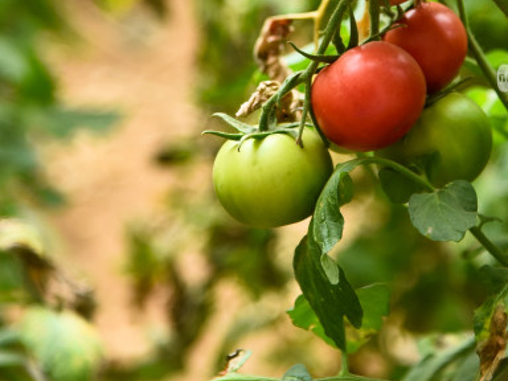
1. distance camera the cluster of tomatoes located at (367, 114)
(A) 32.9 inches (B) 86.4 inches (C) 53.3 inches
(A) 32.9 inches
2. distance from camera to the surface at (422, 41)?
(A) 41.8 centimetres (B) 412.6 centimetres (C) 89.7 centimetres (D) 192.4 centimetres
(C) 89.7 centimetres
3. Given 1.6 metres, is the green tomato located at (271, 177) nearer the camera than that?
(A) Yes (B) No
(A) Yes
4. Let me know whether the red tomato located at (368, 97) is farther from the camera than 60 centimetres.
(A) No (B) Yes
(B) Yes
